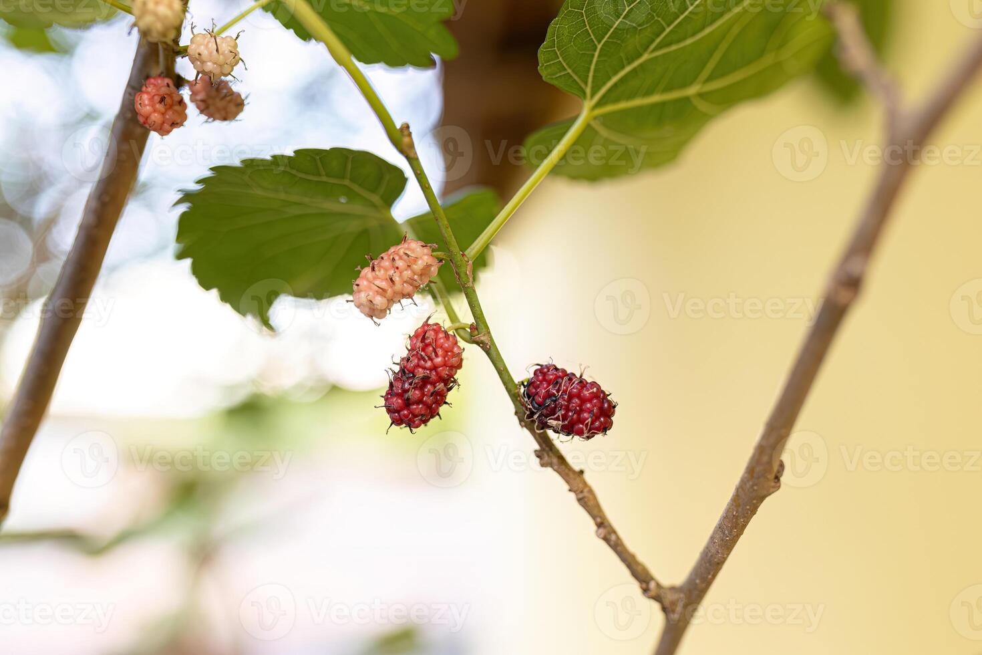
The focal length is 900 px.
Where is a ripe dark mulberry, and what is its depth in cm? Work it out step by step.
Location: (423, 377)
Edges: (401, 426), (445, 330)
Apparent size = √((445 - 401)² + (426 - 330)²) = 106 px
True size ≈ 2.2 cm
Distance from the camera = focal length · true size / apparent size = 900 · 2.2 / 106 = 18.7 cm
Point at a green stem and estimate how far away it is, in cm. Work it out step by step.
Location: (532, 184)
Edges: (468, 258), (590, 113)
Apparent size = √((590 - 468)² + (258 - 113)²) = 189 px
True size ≈ 4.4 cm
Distance from the camera = focal length · true size / apparent size = 900 · 4.4 / 189 = 21.0 cm
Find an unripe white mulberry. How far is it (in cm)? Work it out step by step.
Location: (394, 277)
Edges: (357, 307), (429, 247)
Apparent size = √((429 - 357)² + (307 - 247)²) = 94 px
True size ≈ 1.9 cm
Distance from the camera = focal length · true size / apparent size = 900 · 1.9 / 94 = 18.2 cm
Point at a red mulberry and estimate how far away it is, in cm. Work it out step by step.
Location: (566, 403)
Edges: (522, 383), (613, 423)
Apparent size = √((613 - 522)² + (423 - 383)²) = 99 px
True size ≈ 2.0 cm
Distance from the camera = focal length · true size / apparent size = 900 · 2.0 / 99 = 18.2 cm
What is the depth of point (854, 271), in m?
0.105
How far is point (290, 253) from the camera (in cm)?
26.0
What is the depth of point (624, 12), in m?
0.205
